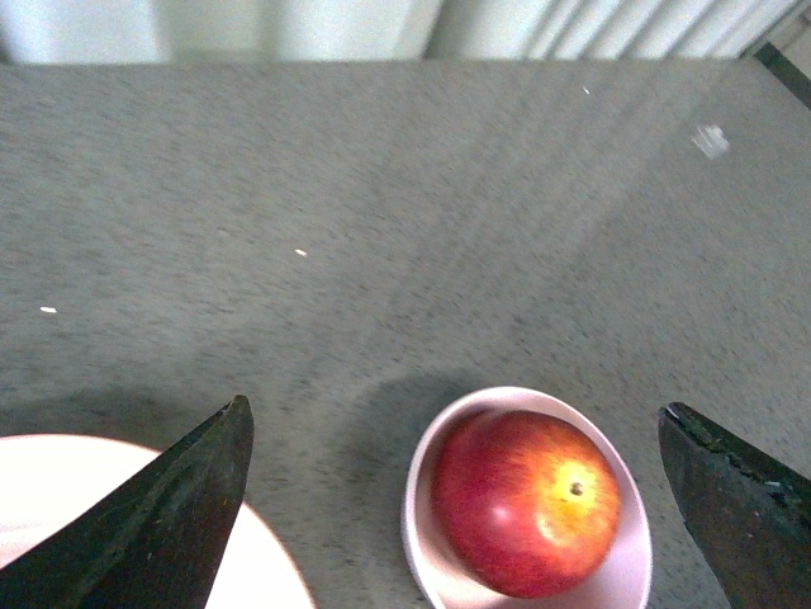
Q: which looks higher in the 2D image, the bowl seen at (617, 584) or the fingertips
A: The fingertips are higher in the 2D image.
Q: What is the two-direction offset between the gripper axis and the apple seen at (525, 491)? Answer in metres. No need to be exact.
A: It's 0.04 m right and 0.09 m down.
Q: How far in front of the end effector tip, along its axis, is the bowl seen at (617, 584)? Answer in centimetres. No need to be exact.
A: It's 5 cm.
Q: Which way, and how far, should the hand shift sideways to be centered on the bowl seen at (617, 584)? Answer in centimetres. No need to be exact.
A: Around 8 cm right.
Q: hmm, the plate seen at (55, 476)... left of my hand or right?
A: That's left.
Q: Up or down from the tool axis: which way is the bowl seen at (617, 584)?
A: Move the gripper down.
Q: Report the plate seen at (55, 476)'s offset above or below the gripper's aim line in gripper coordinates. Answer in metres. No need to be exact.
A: You'd move 0.08 m down.
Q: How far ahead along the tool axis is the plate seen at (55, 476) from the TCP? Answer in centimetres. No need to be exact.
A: 6 cm forward.
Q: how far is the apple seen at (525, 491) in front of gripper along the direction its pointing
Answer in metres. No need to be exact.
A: 0.06 m more.
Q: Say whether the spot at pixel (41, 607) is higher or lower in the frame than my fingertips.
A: The spot at pixel (41, 607) is lower in the frame.
